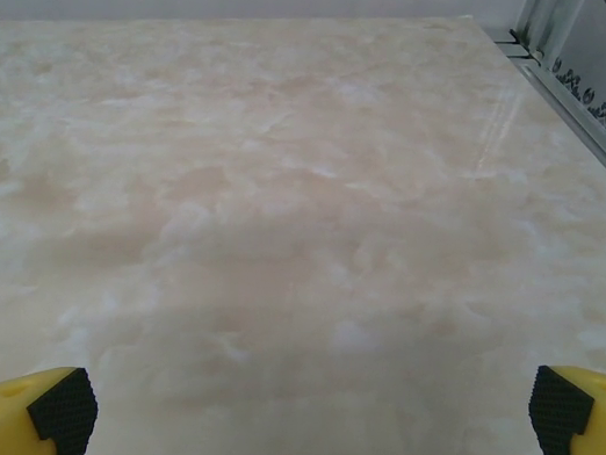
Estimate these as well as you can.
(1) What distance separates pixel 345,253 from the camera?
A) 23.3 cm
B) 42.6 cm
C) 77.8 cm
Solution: A
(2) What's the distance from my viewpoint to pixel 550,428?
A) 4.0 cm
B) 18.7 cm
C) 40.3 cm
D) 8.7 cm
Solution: D
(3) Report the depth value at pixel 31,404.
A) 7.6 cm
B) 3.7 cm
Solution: A
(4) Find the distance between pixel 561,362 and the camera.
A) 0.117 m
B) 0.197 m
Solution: B
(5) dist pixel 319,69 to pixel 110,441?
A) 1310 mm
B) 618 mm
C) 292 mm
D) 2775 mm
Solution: C
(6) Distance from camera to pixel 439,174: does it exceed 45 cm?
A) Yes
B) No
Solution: B
